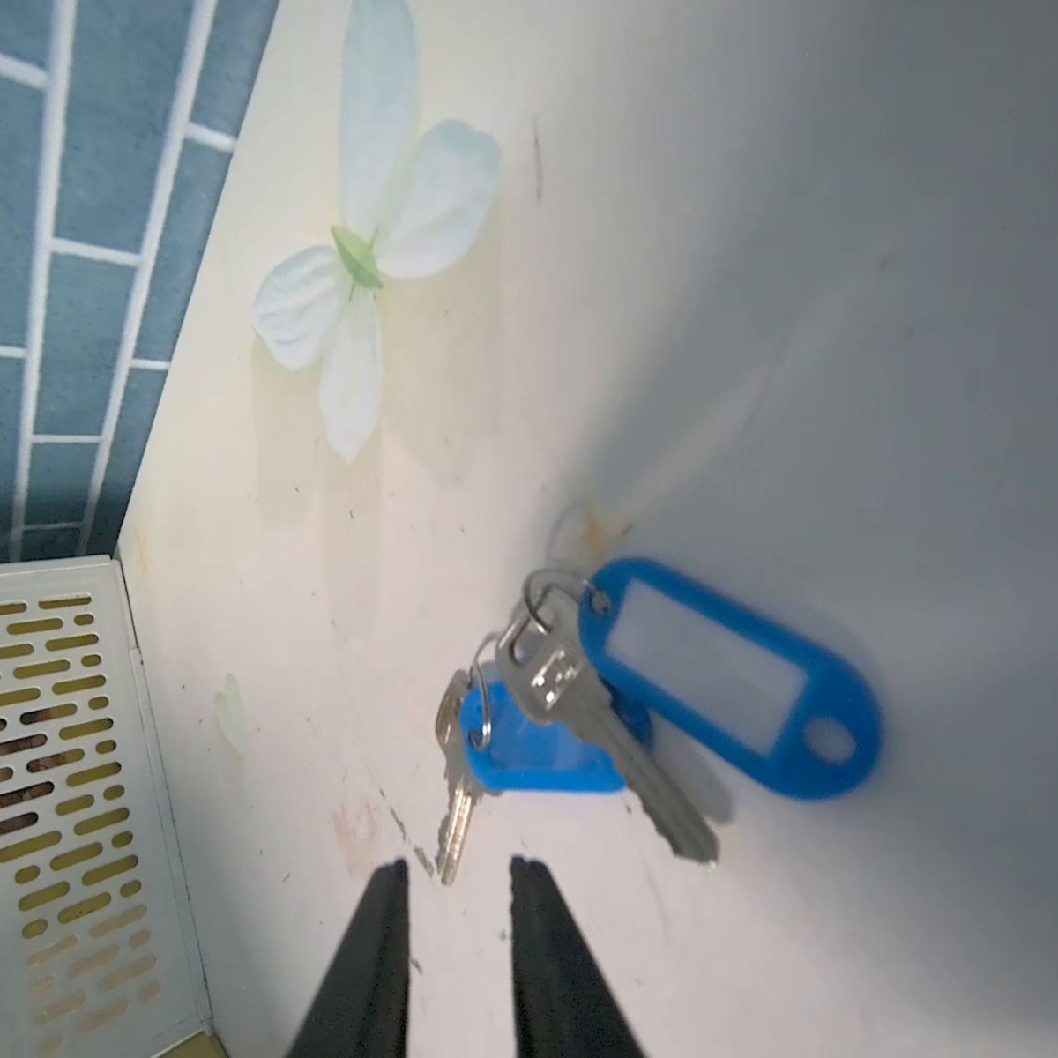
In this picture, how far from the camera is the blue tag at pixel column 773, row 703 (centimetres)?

The depth is 9.3 centimetres.

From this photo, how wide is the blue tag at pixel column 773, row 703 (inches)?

I'd estimate 0.9 inches.

